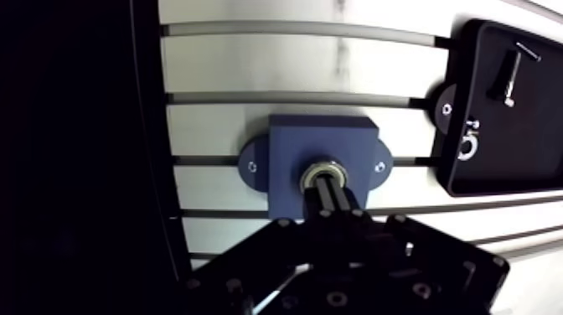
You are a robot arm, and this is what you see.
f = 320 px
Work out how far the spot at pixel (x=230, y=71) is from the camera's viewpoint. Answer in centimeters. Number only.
21
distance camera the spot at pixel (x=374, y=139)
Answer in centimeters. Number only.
21
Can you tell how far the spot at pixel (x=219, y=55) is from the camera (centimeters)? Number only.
21
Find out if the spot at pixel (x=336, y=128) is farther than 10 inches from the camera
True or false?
False
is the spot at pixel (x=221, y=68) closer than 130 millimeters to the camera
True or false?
False
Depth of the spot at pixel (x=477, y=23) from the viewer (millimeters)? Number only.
183
